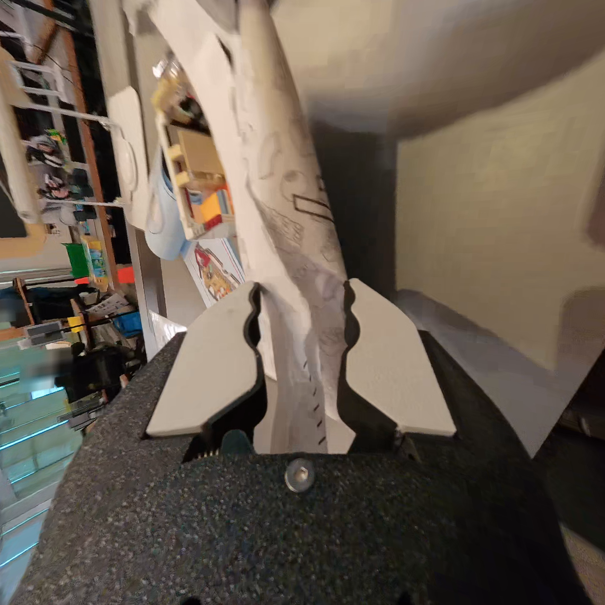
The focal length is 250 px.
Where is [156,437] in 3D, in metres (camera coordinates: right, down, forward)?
(-0.035, 0.032, 0.060)

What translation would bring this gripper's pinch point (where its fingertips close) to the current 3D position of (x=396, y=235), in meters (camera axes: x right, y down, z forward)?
(0.066, -0.037, 0.033)

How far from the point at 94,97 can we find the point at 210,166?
1655 mm

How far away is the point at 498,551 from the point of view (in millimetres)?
41

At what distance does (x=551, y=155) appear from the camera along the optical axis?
0.120 metres

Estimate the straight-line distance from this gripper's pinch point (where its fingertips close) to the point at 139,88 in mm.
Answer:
483

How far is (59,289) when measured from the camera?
4.849 m

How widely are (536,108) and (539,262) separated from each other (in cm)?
7.3

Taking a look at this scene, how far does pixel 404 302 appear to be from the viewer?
18.4 cm

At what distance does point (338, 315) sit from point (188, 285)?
0.362 m

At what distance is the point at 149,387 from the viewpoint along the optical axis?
7.2 cm

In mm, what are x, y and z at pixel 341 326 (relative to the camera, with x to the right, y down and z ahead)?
(21, 13, 138)

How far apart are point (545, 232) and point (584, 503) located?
22.8 centimetres

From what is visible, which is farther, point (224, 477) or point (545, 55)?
point (545, 55)

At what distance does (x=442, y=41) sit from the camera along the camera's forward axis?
138 mm

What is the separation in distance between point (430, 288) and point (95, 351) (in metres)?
4.423

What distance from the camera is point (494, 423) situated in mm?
63

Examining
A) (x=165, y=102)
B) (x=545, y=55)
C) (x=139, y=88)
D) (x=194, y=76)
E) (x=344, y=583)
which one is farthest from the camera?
(x=139, y=88)

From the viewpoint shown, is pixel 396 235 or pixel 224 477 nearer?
pixel 224 477

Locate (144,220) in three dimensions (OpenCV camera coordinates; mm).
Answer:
(-308, -160, 494)

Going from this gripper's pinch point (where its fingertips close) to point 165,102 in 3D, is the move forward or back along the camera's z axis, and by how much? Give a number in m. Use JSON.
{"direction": "forward", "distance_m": 0.075}

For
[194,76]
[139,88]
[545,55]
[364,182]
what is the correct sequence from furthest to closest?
[139,88] → [364,182] → [194,76] → [545,55]

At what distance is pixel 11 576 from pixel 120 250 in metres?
7.045

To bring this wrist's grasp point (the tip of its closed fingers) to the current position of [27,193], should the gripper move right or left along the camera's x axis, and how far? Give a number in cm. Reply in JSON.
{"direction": "left", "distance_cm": 45.3}

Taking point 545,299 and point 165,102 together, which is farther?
point 165,102

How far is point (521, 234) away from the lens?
0.133 meters

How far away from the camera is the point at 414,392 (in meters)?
0.071
